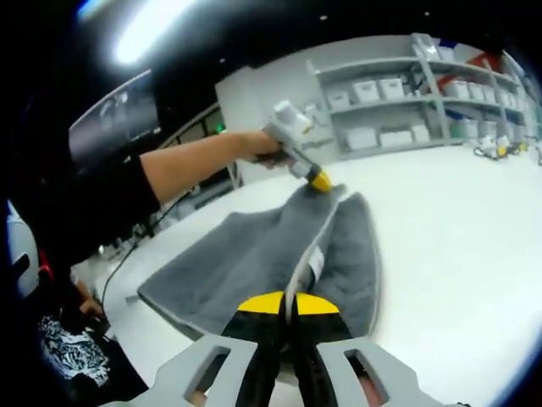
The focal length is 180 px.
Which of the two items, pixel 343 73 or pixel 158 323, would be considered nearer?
pixel 158 323

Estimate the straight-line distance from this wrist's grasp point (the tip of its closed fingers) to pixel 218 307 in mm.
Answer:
105

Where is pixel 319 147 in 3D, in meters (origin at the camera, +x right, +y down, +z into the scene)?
(0.580, -0.985, 2.626)

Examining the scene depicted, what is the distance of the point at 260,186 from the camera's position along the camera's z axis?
40.20 inches

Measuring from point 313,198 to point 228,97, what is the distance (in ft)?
10.12

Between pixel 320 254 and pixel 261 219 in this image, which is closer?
pixel 320 254

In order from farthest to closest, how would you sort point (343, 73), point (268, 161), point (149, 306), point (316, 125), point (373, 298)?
point (316, 125) > point (343, 73) > point (268, 161) > point (149, 306) > point (373, 298)

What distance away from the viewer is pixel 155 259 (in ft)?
1.31

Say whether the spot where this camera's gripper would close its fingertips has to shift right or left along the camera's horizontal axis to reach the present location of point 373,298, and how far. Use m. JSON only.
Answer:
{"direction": "right", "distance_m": 0.068}

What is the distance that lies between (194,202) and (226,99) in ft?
6.05

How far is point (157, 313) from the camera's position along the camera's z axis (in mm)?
184

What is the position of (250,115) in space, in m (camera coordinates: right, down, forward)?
(-0.515, -1.540, 2.568)

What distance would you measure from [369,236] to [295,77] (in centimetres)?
300.9

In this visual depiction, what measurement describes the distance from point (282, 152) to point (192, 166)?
0.17 m

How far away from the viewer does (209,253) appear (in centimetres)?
31.7

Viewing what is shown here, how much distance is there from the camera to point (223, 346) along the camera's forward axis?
0.05 m

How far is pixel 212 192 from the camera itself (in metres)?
2.56

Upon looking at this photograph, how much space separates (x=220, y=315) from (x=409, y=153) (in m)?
1.11

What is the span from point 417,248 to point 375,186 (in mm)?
302

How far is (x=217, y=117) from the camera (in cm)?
335.7

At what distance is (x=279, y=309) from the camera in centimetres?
8.8

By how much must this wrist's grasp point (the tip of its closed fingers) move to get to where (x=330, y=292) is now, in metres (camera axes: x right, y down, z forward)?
(0.035, 0.021, 0.027)

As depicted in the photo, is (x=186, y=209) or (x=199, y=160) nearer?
(x=199, y=160)

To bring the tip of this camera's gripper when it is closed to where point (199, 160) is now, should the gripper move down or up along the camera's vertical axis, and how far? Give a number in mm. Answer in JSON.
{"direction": "up", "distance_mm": 143}

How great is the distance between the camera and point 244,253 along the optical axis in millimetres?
285

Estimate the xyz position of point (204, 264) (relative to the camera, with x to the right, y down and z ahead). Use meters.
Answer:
(-0.133, 0.090, 0.279)

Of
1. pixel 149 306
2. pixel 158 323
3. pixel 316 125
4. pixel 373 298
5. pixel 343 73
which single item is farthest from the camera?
pixel 316 125
